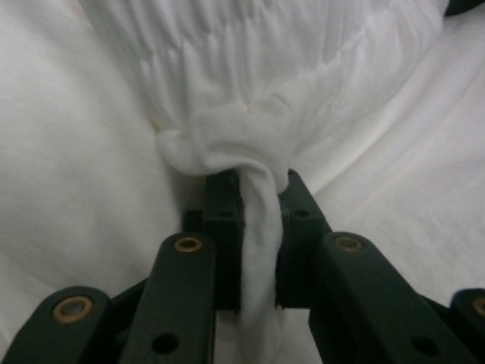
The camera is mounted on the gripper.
pixel (34, 93) distance from viewpoint - 11 cm.
sensor-to-white fabric at (259, 228) distance - 8 cm.
farther object (pixel (193, 242) | pixel (120, 144)) - Pixel (120, 144).
pixel (97, 193) depth value - 9 cm.
